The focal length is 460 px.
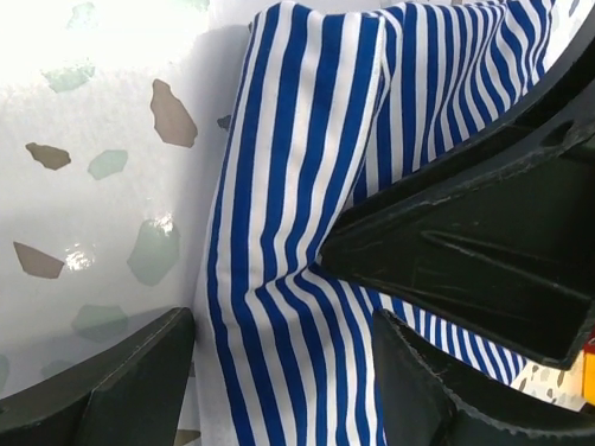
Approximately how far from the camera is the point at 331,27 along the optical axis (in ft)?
0.427

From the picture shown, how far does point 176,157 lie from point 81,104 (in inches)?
1.16

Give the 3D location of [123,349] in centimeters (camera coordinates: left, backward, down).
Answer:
(3.9, -10.4, 2.9)

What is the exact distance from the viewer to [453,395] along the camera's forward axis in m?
0.078

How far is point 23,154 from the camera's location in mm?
118

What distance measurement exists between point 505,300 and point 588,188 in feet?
0.131

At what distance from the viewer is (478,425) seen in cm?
6.2

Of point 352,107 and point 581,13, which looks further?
point 581,13

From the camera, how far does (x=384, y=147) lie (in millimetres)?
176

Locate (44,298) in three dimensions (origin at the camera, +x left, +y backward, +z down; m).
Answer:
(0.069, -0.125, 0.021)

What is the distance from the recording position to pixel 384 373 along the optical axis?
0.124 meters

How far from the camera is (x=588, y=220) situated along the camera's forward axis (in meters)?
0.125

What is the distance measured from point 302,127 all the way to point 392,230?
0.042m

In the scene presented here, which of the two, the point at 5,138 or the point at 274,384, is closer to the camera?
the point at 5,138

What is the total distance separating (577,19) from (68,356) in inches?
12.74

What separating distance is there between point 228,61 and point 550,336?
0.422ft

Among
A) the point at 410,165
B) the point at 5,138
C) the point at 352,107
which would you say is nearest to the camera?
the point at 5,138

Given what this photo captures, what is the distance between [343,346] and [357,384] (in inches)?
0.80

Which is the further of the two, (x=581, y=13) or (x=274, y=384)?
(x=581, y=13)

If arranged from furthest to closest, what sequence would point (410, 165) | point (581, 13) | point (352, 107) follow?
point (581, 13)
point (410, 165)
point (352, 107)

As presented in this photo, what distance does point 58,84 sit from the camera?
120mm

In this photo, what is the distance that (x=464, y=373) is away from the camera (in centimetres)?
9.1

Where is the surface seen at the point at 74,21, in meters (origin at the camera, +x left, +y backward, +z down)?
(0.057, -0.120, -0.051)
